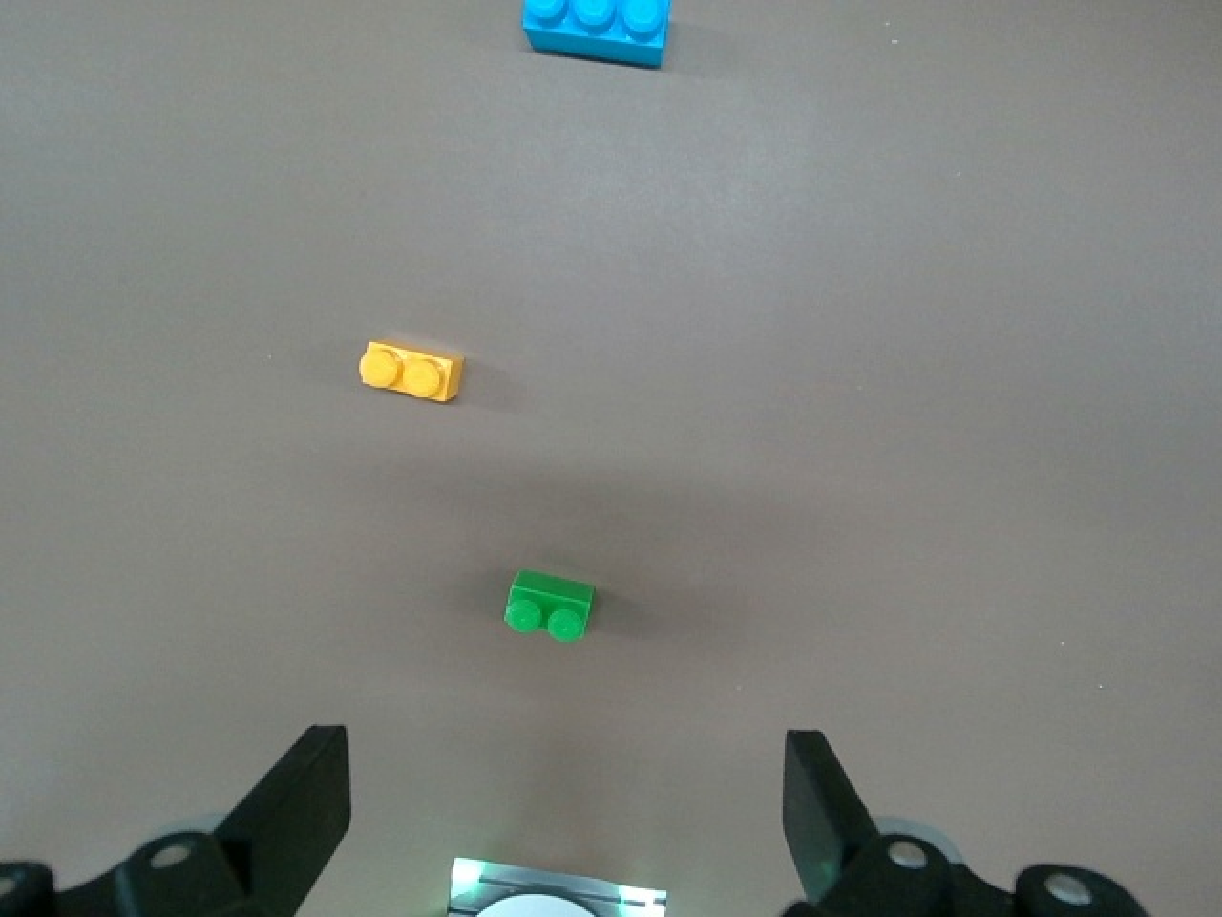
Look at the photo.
With the gripper opened to 9 cm, will the green two-stud brick fit between the fingers? Reply YES or NO.
YES
What size is the green two-stud brick along its longest edge (centimeters)?
6.2 cm
I'm trying to tell which is farther from the camera, the block near 608,29 or the green two-stud brick.
The green two-stud brick
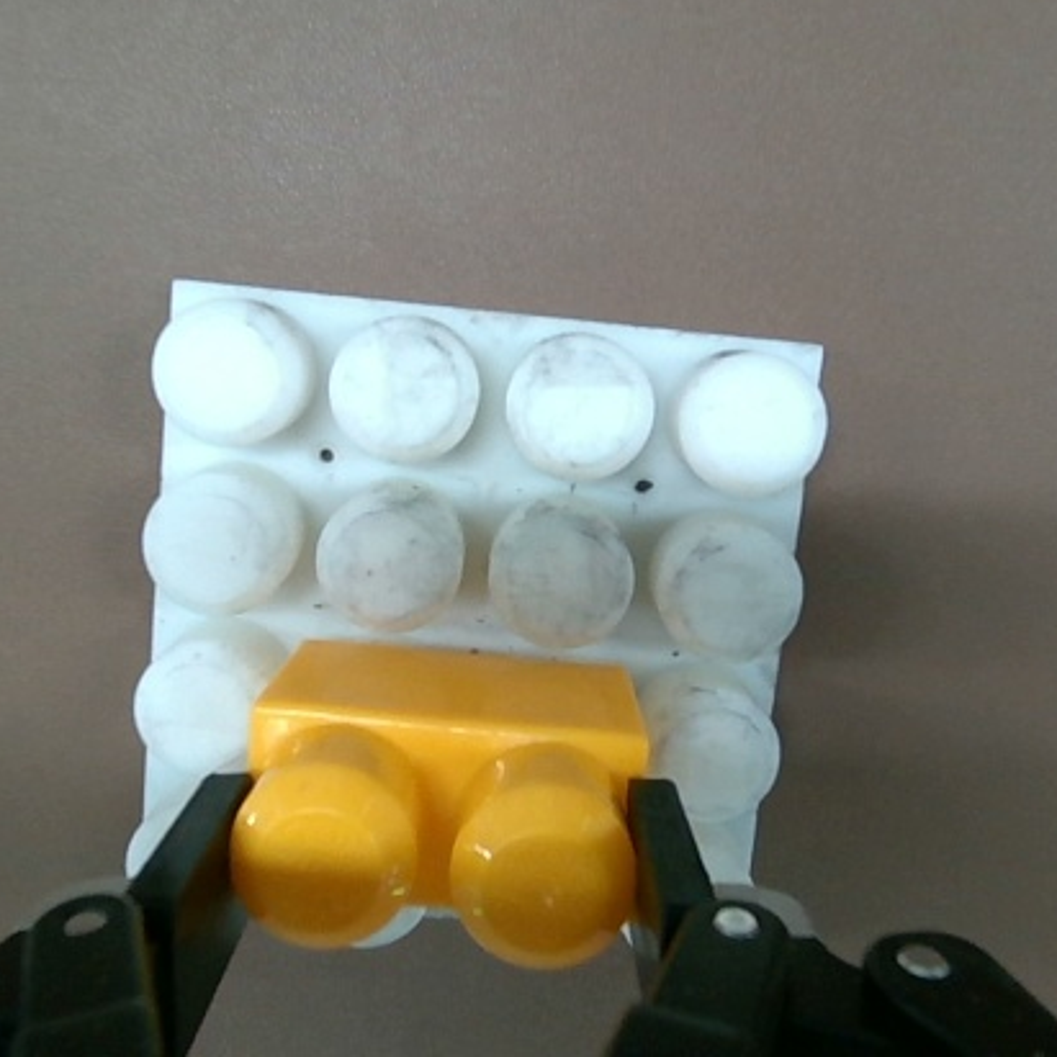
With the gripper opened to 8.8 cm, will the yellow block fit between the fingers? Reply YES or NO.
YES
